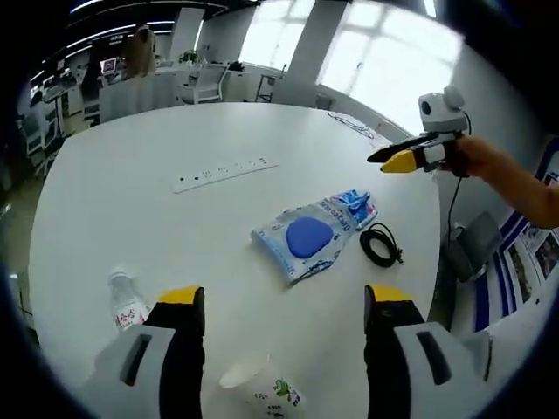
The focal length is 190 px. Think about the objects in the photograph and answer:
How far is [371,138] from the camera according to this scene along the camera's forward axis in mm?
1263

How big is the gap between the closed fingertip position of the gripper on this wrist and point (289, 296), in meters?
0.161

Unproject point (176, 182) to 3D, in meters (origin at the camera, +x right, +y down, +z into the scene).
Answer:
(-0.236, -0.057, 0.350)

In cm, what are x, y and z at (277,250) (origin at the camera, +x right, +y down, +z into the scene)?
(-1.2, 6.9, 28.9)

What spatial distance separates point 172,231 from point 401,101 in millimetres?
2569

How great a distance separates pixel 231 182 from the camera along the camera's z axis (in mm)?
404

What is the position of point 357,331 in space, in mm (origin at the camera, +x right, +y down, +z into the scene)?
(121, 205, 238)

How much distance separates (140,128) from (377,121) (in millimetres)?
2448

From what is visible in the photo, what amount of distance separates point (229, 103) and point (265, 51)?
327.3 cm

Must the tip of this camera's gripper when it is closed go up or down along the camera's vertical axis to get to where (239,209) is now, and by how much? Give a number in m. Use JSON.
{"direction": "up", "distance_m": 0.048}

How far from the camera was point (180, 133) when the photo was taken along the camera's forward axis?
0.496 m

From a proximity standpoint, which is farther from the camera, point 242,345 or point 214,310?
point 214,310

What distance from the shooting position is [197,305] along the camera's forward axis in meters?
0.082

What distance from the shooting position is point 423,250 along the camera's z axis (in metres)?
0.445

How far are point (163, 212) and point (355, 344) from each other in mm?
404

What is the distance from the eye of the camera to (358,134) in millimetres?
1169

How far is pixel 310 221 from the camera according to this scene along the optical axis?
1.223 ft

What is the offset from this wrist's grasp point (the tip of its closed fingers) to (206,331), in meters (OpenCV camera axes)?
(-0.100, 0.111, 0.061)

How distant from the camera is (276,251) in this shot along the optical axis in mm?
286

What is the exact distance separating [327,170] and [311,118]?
2.091 feet

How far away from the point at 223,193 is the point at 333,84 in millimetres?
2733

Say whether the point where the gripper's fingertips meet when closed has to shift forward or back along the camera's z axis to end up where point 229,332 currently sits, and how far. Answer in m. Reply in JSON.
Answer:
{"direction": "forward", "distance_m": 0.071}

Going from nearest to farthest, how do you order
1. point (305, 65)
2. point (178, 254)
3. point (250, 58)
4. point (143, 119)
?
point (178, 254) < point (143, 119) < point (305, 65) < point (250, 58)

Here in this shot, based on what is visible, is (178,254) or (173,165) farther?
(173,165)

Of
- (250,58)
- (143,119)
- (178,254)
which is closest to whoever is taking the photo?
(178,254)

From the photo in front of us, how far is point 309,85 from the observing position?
2.439m
